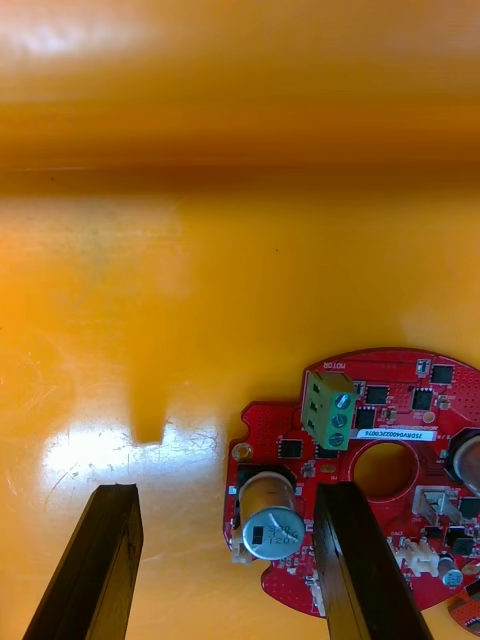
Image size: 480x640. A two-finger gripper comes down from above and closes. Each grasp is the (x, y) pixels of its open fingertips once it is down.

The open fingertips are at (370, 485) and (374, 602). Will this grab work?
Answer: No

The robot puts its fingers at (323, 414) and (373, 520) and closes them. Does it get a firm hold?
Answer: No

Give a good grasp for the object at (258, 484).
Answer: [[199, 511], [336, 486]]

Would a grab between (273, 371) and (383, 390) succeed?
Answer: Yes

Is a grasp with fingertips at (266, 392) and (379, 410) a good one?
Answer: Yes

